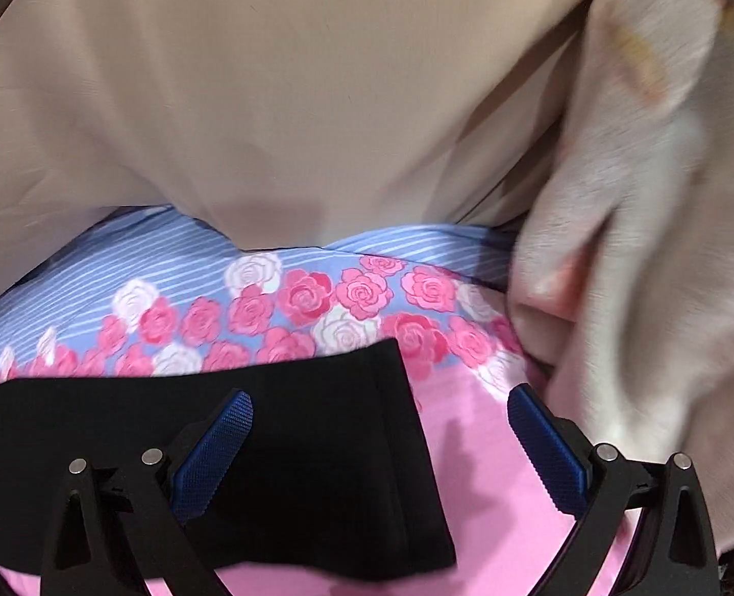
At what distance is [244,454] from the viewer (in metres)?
0.140

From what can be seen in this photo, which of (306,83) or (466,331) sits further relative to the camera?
(466,331)

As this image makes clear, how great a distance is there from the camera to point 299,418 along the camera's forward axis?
6.07 inches

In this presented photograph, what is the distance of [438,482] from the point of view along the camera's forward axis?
0.425 feet

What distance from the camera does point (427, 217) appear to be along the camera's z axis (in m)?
0.216

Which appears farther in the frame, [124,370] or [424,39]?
[124,370]

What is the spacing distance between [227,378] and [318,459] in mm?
72

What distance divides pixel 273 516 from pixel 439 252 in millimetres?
185

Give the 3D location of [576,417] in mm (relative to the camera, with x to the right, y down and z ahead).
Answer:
(107, 61, 127)

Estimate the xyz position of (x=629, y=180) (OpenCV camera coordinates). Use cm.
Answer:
(11.2, -5.1, 9.2)

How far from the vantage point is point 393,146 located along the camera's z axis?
6.69 inches

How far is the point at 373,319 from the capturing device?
0.596 feet

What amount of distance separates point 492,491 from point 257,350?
0.153 m

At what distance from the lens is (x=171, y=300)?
19.4 cm

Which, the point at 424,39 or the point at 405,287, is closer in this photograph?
the point at 424,39

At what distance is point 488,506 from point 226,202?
0.238 m

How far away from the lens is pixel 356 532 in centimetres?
11.8

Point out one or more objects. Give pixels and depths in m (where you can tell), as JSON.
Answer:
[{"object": "beige curtain", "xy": [276, 93], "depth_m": 0.137}, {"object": "pale fleece blanket", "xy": [649, 230]}]
